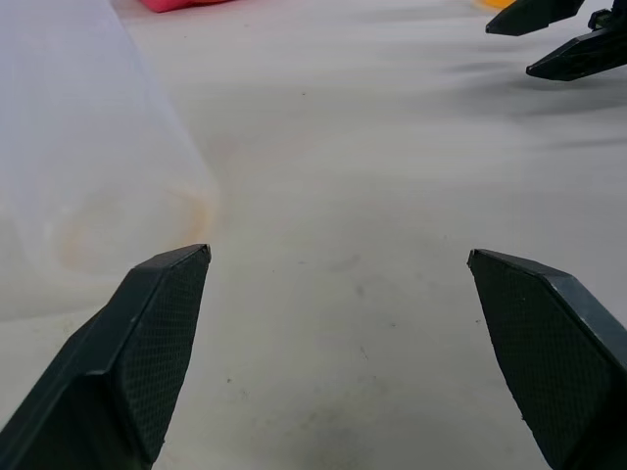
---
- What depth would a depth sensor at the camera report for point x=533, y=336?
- 2.9 inches
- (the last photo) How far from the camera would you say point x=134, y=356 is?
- 2.4 inches
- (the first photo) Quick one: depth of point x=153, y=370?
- 2.6 inches
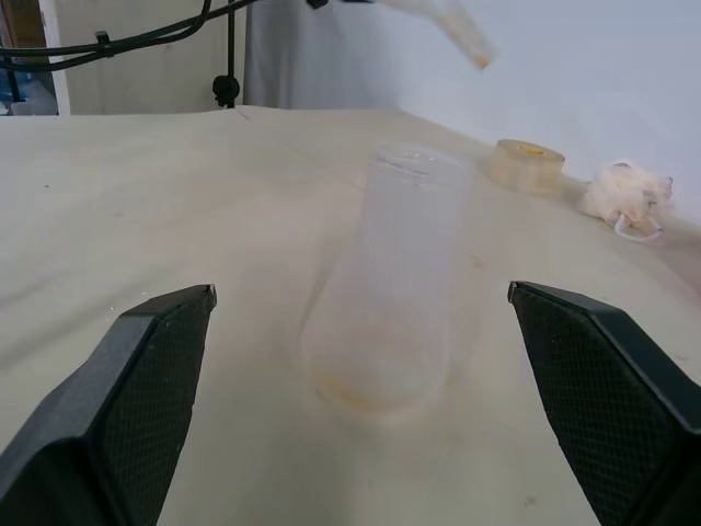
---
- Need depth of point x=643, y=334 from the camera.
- 2.8 inches
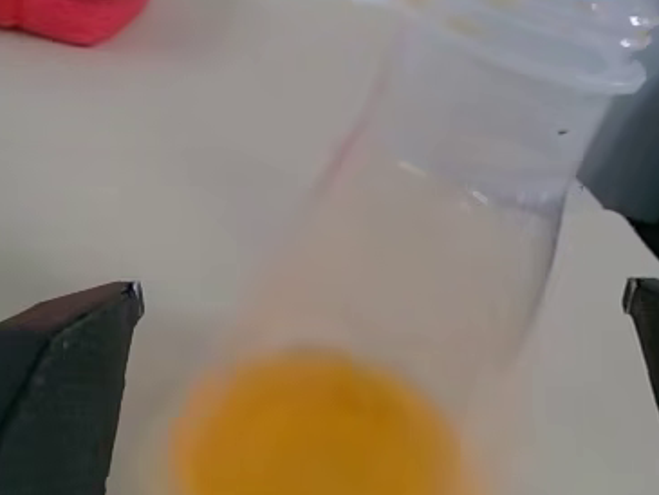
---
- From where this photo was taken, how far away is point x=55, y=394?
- 2.7 inches
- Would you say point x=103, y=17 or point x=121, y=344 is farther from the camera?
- point x=103, y=17
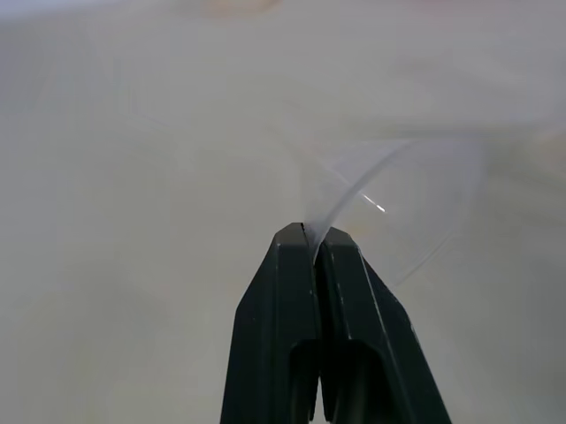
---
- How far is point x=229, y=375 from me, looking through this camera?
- 2.3 inches
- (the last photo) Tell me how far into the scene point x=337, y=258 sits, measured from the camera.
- 2.8 inches
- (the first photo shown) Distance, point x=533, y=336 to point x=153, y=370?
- 2.8 inches
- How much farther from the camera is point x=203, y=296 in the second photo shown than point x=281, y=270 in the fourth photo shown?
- 1.1 inches
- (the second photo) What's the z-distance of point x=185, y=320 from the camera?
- 3.3 inches
